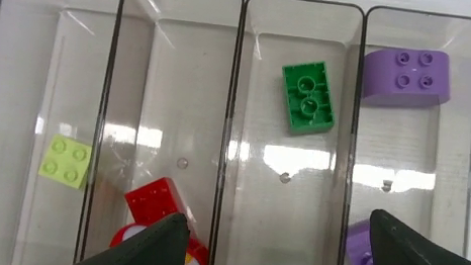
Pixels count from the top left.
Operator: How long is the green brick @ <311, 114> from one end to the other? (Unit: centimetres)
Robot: 5.0cm
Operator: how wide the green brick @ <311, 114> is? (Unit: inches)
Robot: 1.3in
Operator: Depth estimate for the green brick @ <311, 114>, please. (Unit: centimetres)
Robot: 28.2cm
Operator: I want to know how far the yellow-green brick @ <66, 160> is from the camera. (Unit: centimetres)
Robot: 28.4cm
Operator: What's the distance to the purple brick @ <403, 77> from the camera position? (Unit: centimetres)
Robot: 27.6cm
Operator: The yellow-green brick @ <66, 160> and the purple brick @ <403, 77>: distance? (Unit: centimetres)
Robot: 24.6cm
